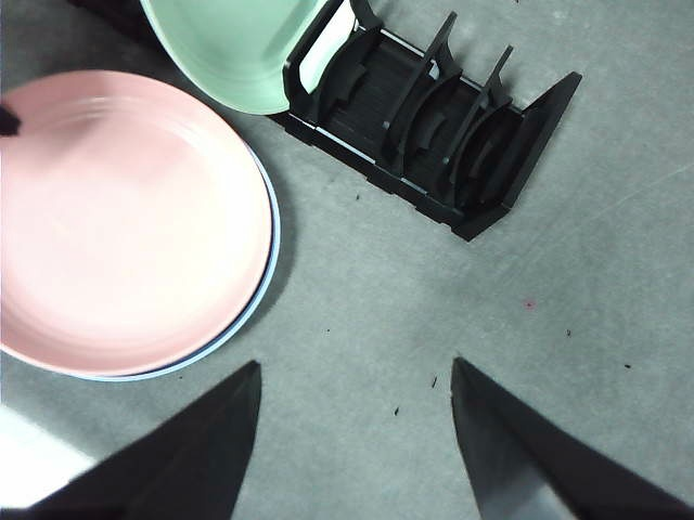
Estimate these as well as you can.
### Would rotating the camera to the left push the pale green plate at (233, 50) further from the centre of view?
no

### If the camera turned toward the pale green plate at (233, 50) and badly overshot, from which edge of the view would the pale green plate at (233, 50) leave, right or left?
right

